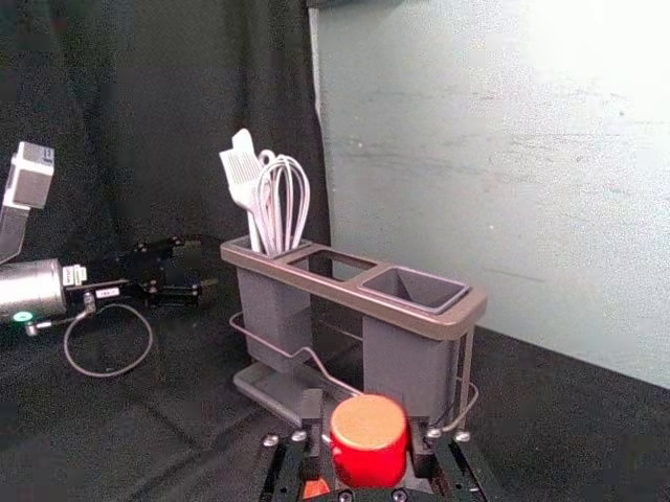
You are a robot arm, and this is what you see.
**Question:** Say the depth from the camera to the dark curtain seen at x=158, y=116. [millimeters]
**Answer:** 819mm.

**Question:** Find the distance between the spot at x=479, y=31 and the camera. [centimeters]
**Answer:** 69.7cm.

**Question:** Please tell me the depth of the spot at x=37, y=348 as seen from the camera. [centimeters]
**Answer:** 51.4cm.

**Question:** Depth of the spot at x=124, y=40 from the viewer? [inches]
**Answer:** 29.3in.

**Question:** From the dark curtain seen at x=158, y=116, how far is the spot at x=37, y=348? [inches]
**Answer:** 19.6in.

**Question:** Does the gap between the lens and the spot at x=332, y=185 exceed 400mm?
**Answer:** Yes.

